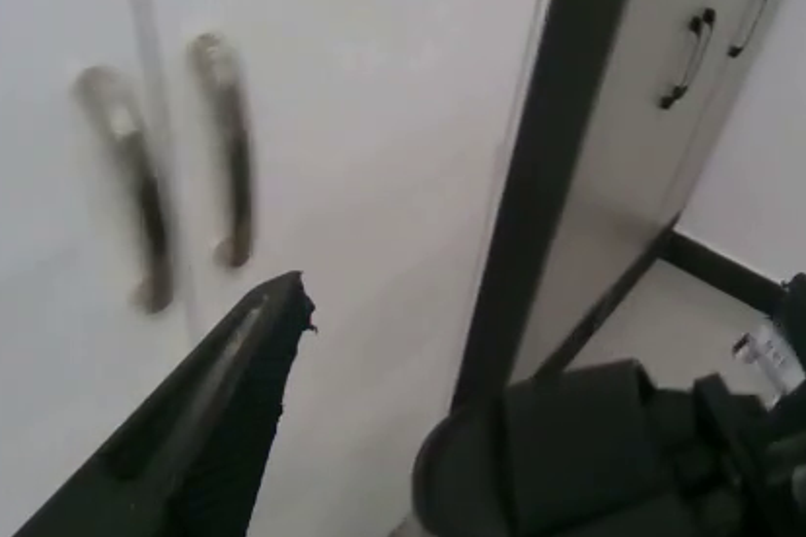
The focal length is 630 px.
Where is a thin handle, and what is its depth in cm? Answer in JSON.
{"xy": [108, 98], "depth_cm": 22.5}
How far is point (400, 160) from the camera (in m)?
0.398
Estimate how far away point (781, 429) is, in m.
0.239
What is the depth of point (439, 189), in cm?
45.0
